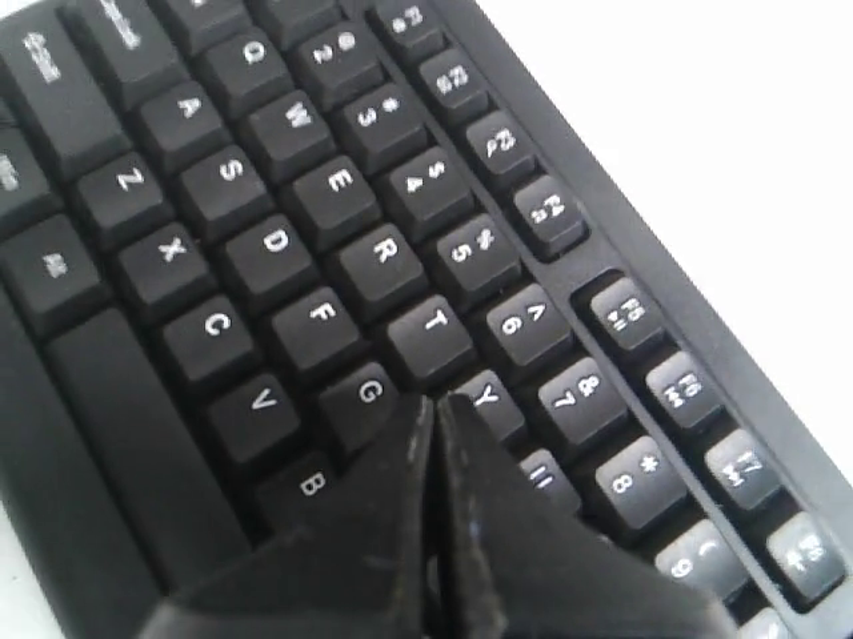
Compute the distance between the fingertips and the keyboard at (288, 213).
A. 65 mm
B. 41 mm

A

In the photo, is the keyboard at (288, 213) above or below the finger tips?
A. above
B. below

A

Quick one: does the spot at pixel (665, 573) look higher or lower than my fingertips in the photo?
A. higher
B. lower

B

